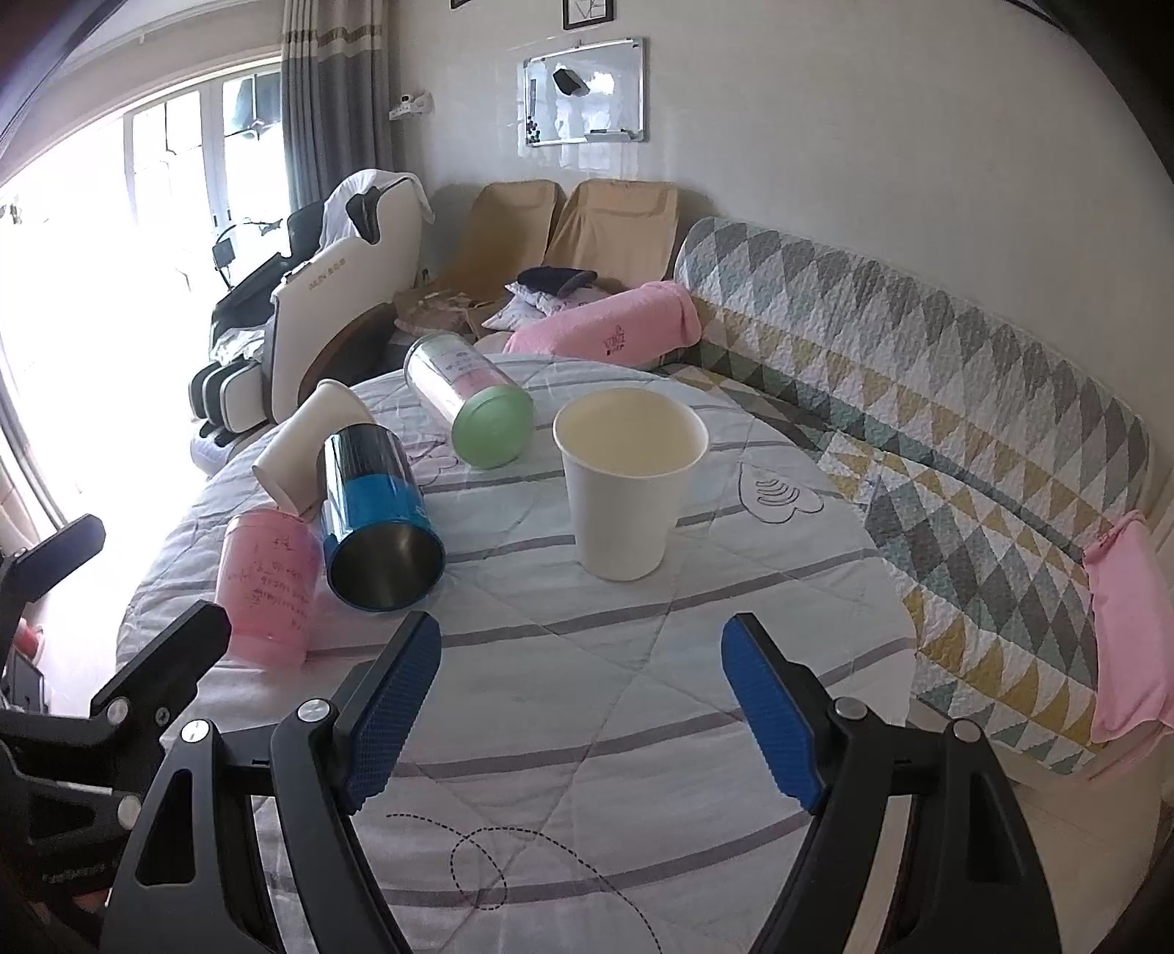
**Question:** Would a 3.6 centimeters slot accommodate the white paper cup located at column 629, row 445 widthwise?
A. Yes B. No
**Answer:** B

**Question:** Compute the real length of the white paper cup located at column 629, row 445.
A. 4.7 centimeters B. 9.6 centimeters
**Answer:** B

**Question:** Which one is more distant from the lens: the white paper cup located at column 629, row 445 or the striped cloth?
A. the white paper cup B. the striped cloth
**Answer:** A

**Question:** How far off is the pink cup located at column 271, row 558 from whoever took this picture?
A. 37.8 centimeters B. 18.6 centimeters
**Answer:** B

